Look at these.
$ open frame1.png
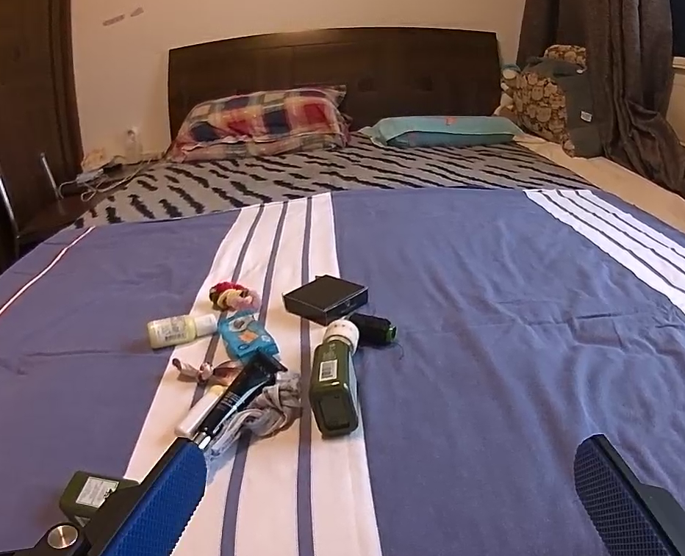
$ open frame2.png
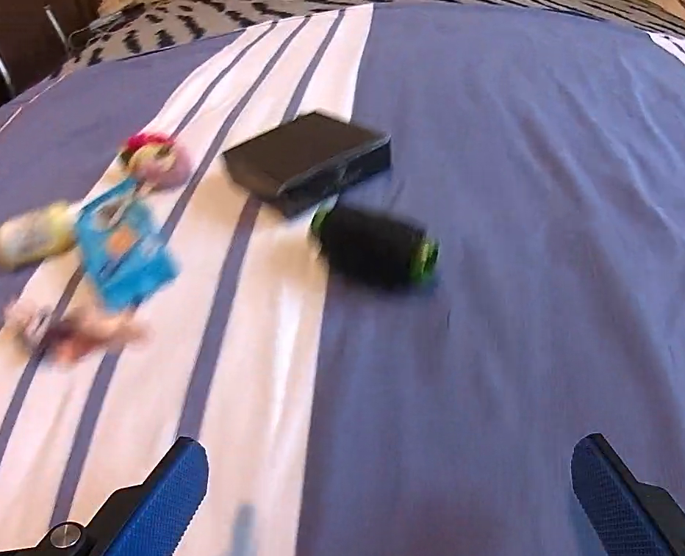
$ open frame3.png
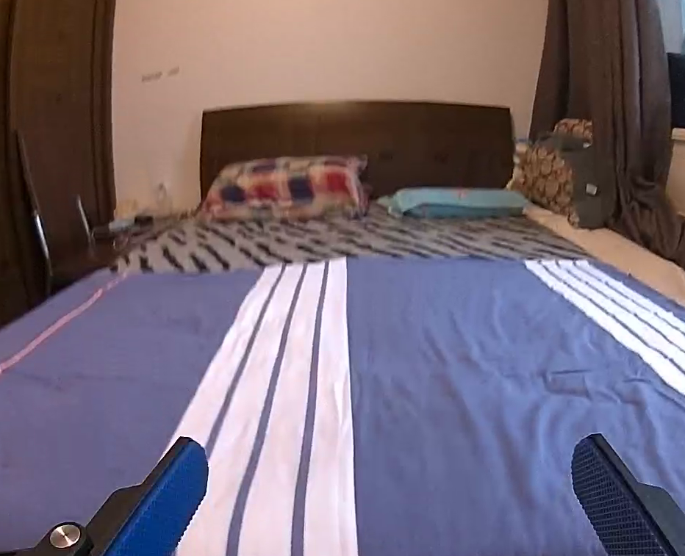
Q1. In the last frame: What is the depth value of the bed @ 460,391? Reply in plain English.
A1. The bed @ 460,391 sits about 514 millimeters away.

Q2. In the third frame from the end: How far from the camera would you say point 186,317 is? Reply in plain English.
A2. 498 millimeters, roughly.

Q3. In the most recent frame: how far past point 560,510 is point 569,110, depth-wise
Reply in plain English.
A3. Estimated 1559 millimeters.

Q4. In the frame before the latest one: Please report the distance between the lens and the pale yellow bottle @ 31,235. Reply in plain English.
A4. Somewhere near 240 millimeters.

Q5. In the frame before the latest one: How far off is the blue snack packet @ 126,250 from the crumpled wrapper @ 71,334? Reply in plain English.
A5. It's about 51 millimeters.

